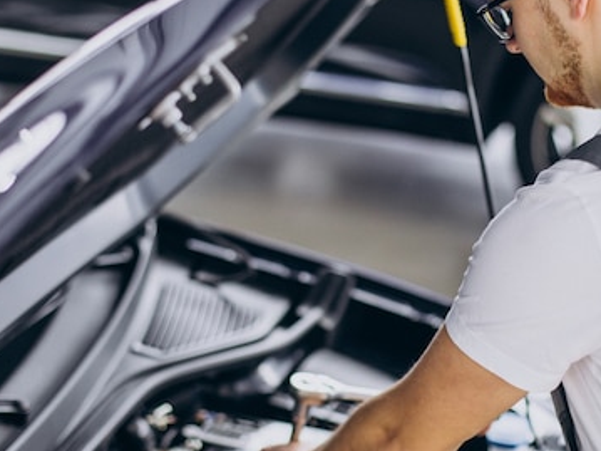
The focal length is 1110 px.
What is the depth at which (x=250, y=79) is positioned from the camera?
156 cm

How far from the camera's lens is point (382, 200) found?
3919 millimetres

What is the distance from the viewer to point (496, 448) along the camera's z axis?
4.72 feet

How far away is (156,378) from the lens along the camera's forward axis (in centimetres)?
152

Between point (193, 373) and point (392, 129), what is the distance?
2.32 metres

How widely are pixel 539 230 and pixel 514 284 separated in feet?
0.18

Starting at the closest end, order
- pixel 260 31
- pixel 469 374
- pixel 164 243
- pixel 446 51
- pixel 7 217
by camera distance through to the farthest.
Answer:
1. pixel 7 217
2. pixel 469 374
3. pixel 260 31
4. pixel 164 243
5. pixel 446 51

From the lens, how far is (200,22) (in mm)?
955

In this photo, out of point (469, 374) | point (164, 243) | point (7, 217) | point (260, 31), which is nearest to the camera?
point (7, 217)

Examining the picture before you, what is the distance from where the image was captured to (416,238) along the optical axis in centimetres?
363

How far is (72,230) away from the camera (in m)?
1.23

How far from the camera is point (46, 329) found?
149cm

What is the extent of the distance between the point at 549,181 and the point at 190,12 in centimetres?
36

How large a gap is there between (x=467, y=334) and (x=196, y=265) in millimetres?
1015

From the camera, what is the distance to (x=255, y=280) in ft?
6.36

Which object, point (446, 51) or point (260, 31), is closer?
point (260, 31)

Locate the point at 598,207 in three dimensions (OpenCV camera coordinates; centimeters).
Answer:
(27, -2, 99)

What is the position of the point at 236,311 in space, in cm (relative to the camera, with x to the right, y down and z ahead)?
(-10, 14, 182)

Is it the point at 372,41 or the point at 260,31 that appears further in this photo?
the point at 372,41

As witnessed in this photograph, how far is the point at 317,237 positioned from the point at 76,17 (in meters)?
1.27

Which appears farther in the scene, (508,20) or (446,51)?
(446,51)

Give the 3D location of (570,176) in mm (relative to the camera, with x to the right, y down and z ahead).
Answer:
(248, -45, 1010)

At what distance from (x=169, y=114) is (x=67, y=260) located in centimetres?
32
